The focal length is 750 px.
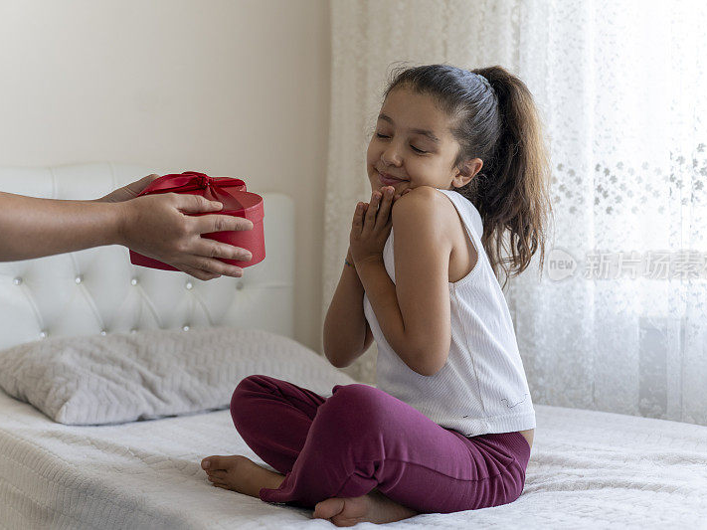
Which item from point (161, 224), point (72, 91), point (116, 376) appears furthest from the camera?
point (72, 91)

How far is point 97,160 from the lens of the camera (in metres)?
2.35

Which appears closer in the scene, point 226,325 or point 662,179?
point 662,179

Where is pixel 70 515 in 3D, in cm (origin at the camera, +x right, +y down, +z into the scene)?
(-52, 46, 138)

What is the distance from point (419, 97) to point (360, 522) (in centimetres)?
77

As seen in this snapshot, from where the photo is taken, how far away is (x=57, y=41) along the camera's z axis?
2258 mm

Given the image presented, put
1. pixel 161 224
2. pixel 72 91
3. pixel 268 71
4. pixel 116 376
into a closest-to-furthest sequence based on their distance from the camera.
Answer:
pixel 161 224, pixel 116 376, pixel 72 91, pixel 268 71

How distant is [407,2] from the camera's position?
103 inches

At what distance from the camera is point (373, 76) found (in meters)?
2.72

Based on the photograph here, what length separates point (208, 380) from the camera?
6.65 ft

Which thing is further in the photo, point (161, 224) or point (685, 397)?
point (685, 397)

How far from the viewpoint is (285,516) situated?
113 cm

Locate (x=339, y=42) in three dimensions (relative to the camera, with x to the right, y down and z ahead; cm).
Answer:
(-5, -84, 282)

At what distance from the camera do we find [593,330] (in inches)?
85.8

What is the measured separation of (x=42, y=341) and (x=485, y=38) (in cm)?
160

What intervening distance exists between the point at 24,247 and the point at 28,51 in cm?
129

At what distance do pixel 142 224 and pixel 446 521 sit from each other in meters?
0.68

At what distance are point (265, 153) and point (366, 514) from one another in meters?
1.85

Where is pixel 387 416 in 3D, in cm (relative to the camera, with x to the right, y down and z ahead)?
(5, 22, 107)

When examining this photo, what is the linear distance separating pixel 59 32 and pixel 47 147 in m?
0.35

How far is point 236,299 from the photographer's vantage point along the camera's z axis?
8.32 ft

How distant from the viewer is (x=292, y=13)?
112 inches

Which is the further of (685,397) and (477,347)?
(685,397)
